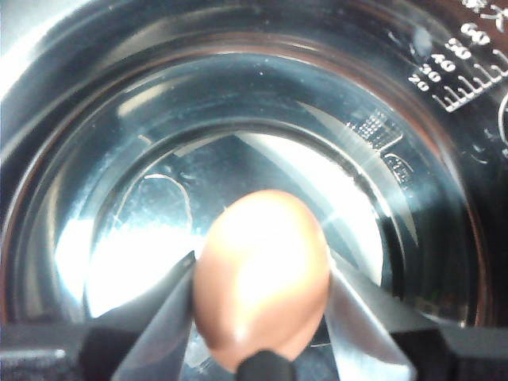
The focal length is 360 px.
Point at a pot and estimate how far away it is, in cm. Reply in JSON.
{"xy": [96, 104], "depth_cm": 14.5}
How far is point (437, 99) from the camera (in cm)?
12.4
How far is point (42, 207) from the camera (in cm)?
15.2
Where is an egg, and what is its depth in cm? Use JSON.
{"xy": [262, 278], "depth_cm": 10.1}
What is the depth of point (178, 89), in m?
0.156
